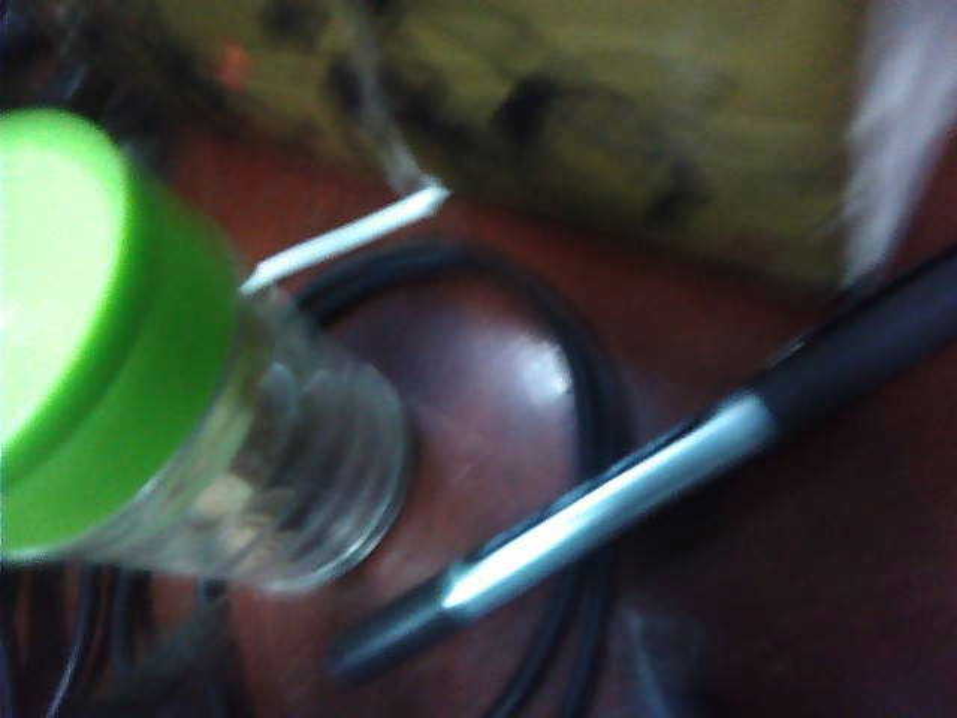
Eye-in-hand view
Prompt: How much reach is still needed along the approach axis to get level with the grey pen near (894, 328)? Use mm.
Response: 29

Prompt: In order to align with the grey pen near (894, 328), should the arm translate left or right?
Response: right

Prompt: In its own camera frame, must the tool tip rise or drop to point straight at the grey pen near (894, 328)?
Response: up

